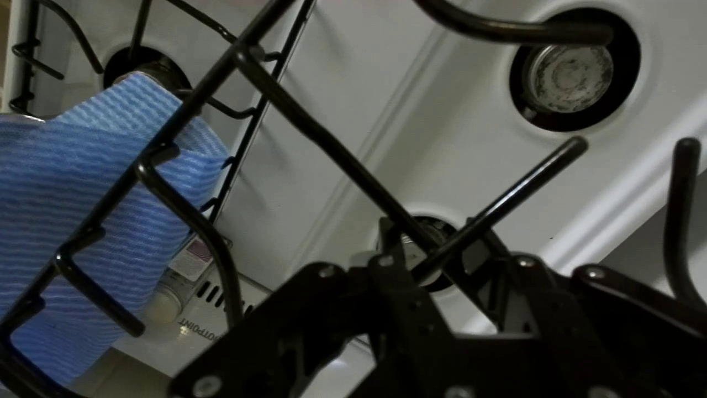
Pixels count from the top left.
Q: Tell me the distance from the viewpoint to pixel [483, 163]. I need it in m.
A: 0.391 m
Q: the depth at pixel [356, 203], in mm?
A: 427 mm
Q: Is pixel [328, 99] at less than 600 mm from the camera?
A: yes
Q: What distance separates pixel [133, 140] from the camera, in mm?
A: 277 mm
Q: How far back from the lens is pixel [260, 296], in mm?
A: 466 mm
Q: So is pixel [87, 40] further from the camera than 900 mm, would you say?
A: no
